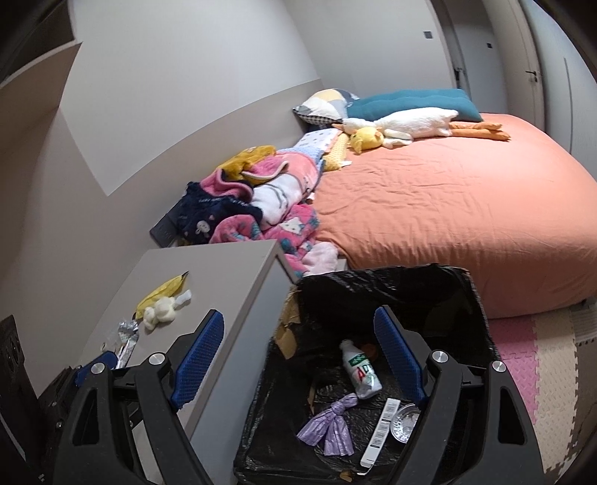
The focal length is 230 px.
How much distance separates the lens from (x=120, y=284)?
0.523m

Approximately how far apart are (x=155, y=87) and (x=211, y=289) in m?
0.806

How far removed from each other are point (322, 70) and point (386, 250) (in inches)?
98.33

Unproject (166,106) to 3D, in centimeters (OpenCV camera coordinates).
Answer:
(-49.7, -54.2, 62.9)

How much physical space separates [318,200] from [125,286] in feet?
2.685

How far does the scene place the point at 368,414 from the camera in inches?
14.25

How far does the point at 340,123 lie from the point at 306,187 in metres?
0.933

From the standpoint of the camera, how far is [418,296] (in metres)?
0.351

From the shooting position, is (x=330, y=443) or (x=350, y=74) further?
(x=350, y=74)

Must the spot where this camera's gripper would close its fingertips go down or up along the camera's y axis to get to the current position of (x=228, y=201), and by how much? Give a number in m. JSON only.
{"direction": "up", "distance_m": 0.173}

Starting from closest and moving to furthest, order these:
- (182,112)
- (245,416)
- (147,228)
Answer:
(245,416), (147,228), (182,112)

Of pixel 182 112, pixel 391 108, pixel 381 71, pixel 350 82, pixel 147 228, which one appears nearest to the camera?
pixel 147 228

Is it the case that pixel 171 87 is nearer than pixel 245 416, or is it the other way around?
pixel 245 416

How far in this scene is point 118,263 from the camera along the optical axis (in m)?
0.521

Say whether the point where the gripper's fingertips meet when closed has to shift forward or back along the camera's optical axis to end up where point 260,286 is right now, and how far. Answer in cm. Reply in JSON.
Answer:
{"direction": "forward", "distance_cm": 21.1}

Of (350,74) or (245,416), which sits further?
(350,74)

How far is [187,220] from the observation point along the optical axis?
65.6 cm

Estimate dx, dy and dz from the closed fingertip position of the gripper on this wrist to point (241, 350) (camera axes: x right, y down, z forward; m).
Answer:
(-0.082, 0.103, 0.162)

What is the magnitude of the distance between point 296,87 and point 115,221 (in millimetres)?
1753

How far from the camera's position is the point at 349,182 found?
101.5 cm

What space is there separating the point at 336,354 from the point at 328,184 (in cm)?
81.7

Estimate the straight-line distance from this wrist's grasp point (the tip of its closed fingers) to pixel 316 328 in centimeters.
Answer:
34.2

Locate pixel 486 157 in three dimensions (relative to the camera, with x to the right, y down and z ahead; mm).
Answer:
(921, -455, 773)

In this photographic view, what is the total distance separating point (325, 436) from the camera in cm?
35.1

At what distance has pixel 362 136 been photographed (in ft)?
3.885

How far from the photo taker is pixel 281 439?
28.5 cm

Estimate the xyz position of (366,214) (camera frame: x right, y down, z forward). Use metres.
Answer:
(0.245, -0.132, 0.804)
